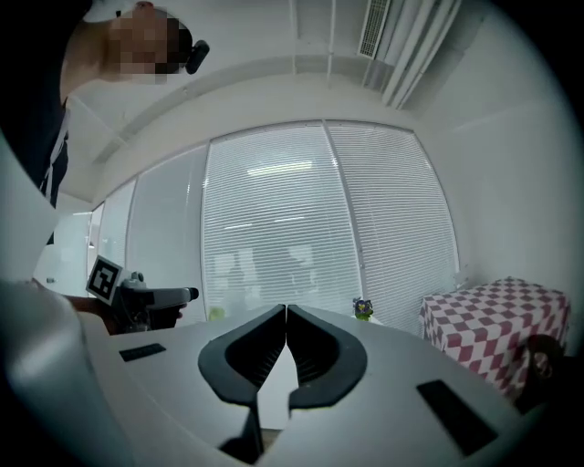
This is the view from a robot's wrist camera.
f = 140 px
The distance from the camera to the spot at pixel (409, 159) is 87 cm.
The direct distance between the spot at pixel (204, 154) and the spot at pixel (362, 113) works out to 143 cm.
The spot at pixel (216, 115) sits 87 cm from the camera.
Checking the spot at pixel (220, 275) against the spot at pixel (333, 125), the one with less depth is the spot at pixel (220, 275).
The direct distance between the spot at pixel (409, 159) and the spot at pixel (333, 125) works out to 70 cm.
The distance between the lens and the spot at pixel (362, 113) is 92 cm.
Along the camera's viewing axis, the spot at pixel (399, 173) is 85 cm out.
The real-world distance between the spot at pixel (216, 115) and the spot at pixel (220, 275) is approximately 129 cm.
